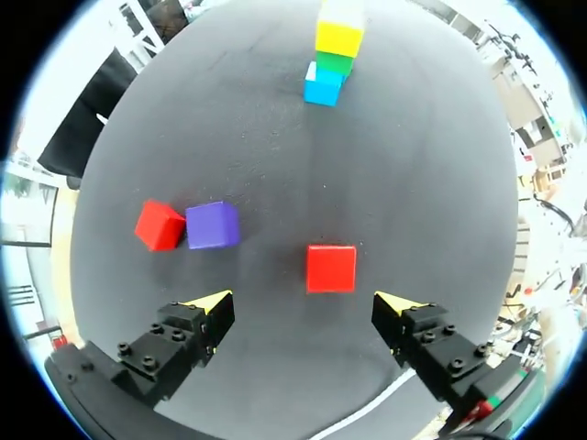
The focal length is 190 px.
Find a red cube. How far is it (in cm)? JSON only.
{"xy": [331, 269], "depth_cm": 11.8}
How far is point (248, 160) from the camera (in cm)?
15.1
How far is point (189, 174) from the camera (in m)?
0.15
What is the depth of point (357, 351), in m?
0.14
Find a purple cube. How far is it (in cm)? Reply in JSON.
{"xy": [213, 224], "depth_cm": 11.8}
